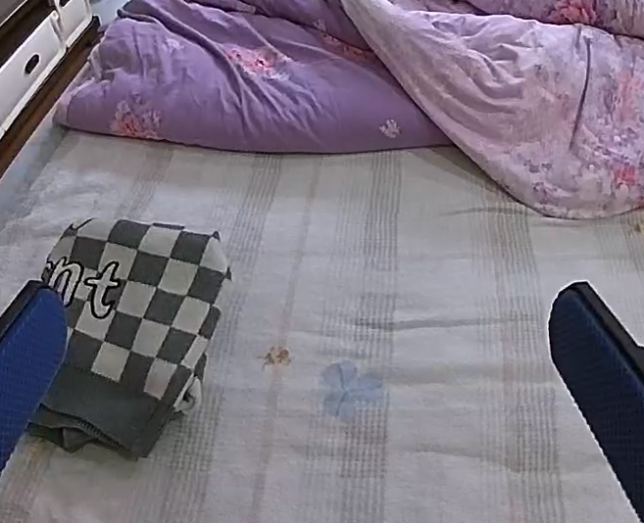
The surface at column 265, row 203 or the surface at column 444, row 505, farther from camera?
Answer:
The surface at column 265, row 203.
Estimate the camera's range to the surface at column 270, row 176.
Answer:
41.8 inches.
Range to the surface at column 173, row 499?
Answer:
27.0 inches.
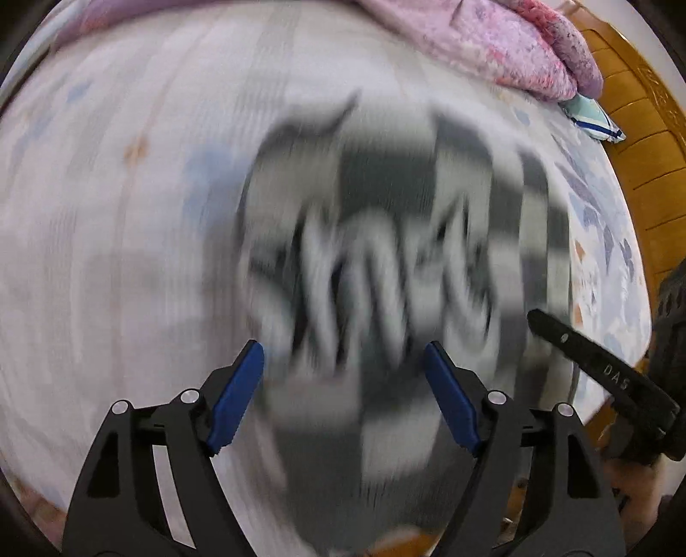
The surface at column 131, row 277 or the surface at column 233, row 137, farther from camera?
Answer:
The surface at column 233, row 137.
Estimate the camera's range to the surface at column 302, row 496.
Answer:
5.7 inches.
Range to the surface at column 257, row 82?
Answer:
8.7 inches.
